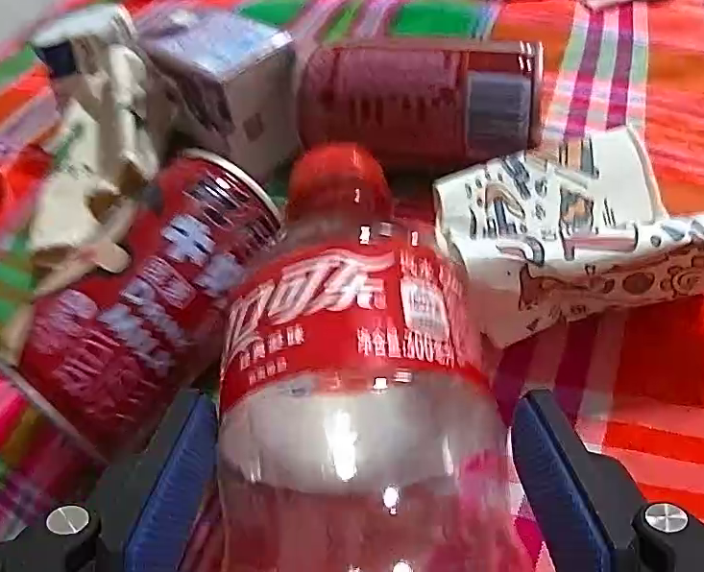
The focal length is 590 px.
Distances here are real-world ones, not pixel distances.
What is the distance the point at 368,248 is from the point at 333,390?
0.112 ft

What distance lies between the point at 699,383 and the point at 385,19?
0.249m

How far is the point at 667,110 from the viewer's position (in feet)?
0.739

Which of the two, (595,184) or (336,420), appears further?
(595,184)

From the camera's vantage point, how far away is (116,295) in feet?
0.458

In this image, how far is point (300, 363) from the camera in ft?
0.342

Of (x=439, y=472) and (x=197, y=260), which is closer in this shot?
(x=439, y=472)

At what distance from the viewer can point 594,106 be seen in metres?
0.232

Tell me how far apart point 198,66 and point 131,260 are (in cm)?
9.2

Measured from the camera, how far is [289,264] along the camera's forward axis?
0.121 meters

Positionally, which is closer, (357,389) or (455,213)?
(357,389)

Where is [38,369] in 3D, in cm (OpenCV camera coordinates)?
(-7.5, 2.1, 12.8)

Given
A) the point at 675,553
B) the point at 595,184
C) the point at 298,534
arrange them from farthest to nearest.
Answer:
the point at 595,184, the point at 298,534, the point at 675,553

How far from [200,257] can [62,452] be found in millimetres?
80

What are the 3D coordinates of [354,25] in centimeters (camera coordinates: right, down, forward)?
(0.1, -14.3, 30.4)

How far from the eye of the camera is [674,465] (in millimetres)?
134

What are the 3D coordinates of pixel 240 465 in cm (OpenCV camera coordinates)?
(-2.0, 3.2, 10.0)

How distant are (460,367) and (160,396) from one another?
8.0cm

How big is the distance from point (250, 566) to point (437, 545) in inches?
1.23

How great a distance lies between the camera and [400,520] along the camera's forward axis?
0.287ft

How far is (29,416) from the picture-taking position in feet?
0.574

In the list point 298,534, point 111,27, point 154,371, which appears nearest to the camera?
point 298,534

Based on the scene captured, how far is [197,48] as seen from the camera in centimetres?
20.8
